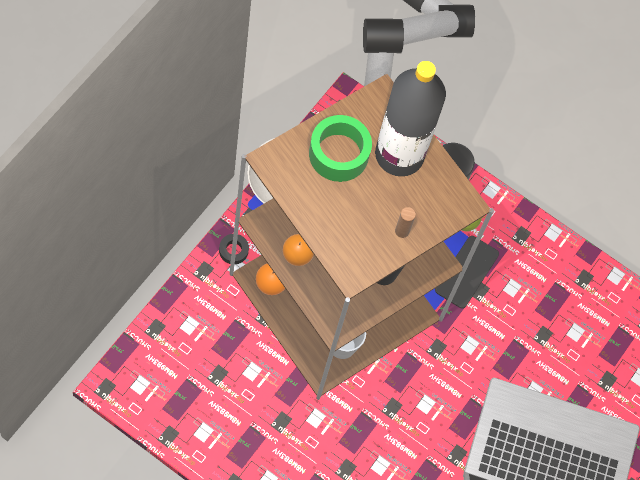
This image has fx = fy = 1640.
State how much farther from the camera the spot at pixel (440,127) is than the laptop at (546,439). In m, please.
1.29m
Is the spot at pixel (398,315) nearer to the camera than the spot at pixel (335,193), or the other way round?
the spot at pixel (335,193)
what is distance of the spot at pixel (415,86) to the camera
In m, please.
2.61m
